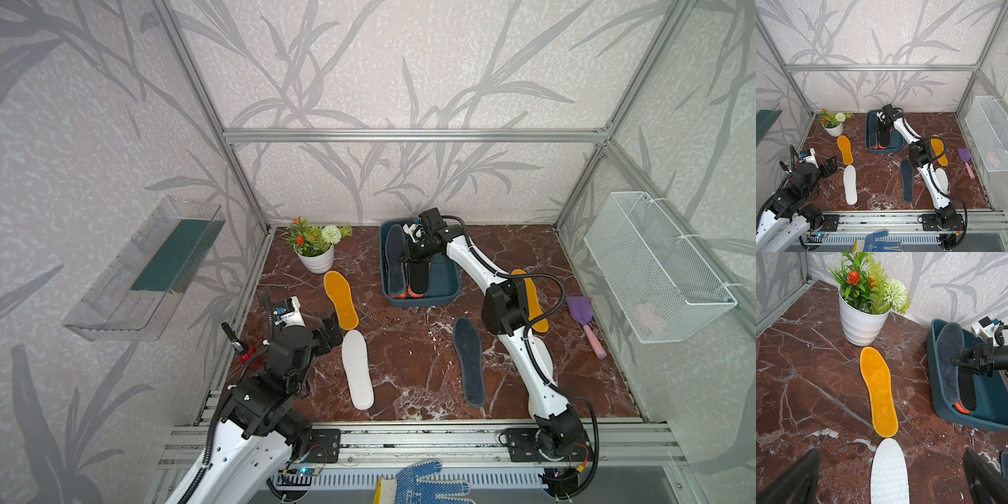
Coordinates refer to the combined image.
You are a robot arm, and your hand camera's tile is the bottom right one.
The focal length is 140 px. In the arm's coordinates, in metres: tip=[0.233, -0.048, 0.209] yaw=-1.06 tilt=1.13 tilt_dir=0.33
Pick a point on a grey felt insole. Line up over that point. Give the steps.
Grey felt insole: at (948, 356)
Where the gripper would land: (851, 475)
Error right in the picture ≈ 0.236 m
Error up in the picture ≈ 0.288 m
Picture right, in the arm's axes = (cos(yaw), sin(yaw)) = (cos(-1.06), sin(-1.06)) = (0.489, -0.872)
Picture up, in the arm's axes = (-sin(yaw), cos(yaw)) = (0.872, 0.489)
Move = error right × picture right + error up × picture up = 0.236 × (0.489, -0.872) + 0.288 × (0.872, 0.489) = (0.367, -0.065) m
Target = tip + move = (0.233, -0.048) + (0.367, -0.065) = (0.600, -0.113) m
Distance to move = √(0.367² + (-0.065)²) = 0.373 m
Already lined up (within 0.02 m)? 0.373 ≥ 0.02, so no
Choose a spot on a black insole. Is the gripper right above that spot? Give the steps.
Black insole: at (967, 387)
Where the gripper would land: (851, 475)
Error right in the picture ≈ 0.309 m
Error up in the picture ≈ 0.216 m
Picture right, in the arm's axes = (cos(yaw), sin(yaw)) = (cos(-1.06), sin(-1.06)) = (0.489, -0.872)
Picture up, in the arm's axes = (-sin(yaw), cos(yaw)) = (0.872, 0.489)
Move = error right × picture right + error up × picture up = 0.309 × (0.489, -0.872) + 0.216 × (0.872, 0.489) = (0.339, -0.164) m
Target = tip + move = (0.233, -0.048) + (0.339, -0.164) = (0.572, -0.212) m
Distance to move = √(0.339² + (-0.164)²) = 0.377 m
Lined up (within 0.02 m)? 0.377 ≥ 0.02, so no
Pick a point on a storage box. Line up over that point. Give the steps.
Storage box: at (975, 420)
Where the gripper would land: (851, 475)
Error right in the picture ≈ 0.250 m
Error up in the picture ≈ 0.098 m
Picture right, in the arm's axes = (cos(yaw), sin(yaw)) = (cos(-1.06), sin(-1.06)) = (0.489, -0.872)
Picture up, in the arm's axes = (-sin(yaw), cos(yaw)) = (0.872, 0.489)
Move = error right × picture right + error up × picture up = 0.250 × (0.489, -0.872) + 0.098 × (0.872, 0.489) = (0.208, -0.170) m
Target = tip + move = (0.233, -0.048) + (0.208, -0.170) = (0.441, -0.218) m
Distance to move = √(0.208² + (-0.170)²) = 0.269 m
Already lined up (within 0.02 m)? 0.269 ≥ 0.02, so no
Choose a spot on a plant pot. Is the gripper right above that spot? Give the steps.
Plant pot: at (864, 323)
Where the gripper would land: (851, 475)
Error right in the picture ≈ -0.028 m (measured parallel to the ground, though from here the point appears right of the landing spot)
Error up in the picture ≈ 0.276 m
Picture right, in the arm's axes = (cos(yaw), sin(yaw)) = (cos(-1.06), sin(-1.06)) = (0.489, -0.872)
Picture up, in the arm's axes = (-sin(yaw), cos(yaw)) = (0.872, 0.489)
Move = error right × picture right + error up × picture up = -0.028 × (0.489, -0.872) + 0.276 × (0.872, 0.489) = (0.227, 0.159) m
Target = tip + move = (0.233, -0.048) + (0.227, 0.159) = (0.460, 0.111) m
Distance to move = √(0.227² + 0.159²) = 0.277 m
Lined up (within 0.02 m)? 0.277 ≥ 0.02, so no
